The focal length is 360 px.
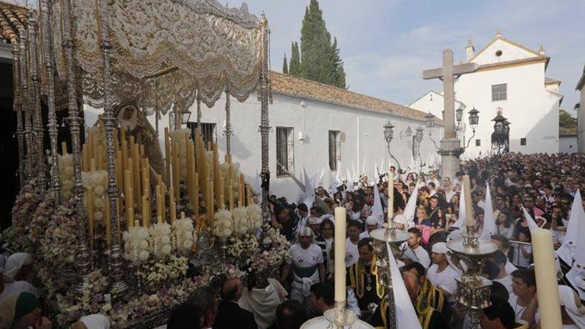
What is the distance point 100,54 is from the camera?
3.16 meters

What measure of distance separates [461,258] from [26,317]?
2.99m

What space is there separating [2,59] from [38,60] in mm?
3252

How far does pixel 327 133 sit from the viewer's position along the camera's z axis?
1594cm

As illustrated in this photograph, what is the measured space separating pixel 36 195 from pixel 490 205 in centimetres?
531

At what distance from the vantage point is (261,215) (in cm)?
484

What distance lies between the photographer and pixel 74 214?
10.8ft

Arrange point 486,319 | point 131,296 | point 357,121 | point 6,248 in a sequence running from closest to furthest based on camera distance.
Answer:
1. point 486,319
2. point 131,296
3. point 6,248
4. point 357,121

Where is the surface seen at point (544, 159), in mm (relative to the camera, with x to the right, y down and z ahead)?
(15565, -329, 22344)

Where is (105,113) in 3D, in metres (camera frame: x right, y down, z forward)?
(-1.67, -0.46, 3.22)

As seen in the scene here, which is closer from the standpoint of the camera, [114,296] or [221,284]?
[114,296]

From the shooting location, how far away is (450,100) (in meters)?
10.9

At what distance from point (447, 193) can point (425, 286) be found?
6364 millimetres

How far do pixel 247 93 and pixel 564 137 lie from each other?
49.5 m

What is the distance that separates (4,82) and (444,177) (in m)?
12.1

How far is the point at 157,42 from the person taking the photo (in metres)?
3.43

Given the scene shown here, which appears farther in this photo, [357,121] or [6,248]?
[357,121]

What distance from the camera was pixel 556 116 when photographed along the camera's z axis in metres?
29.9

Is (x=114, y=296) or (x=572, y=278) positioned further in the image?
(x=572, y=278)

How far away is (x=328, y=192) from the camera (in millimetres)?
11062

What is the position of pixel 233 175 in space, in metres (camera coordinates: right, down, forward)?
(-0.81, 0.15, 4.94)

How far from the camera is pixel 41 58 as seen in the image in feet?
13.7

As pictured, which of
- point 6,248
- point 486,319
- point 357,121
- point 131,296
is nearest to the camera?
point 486,319
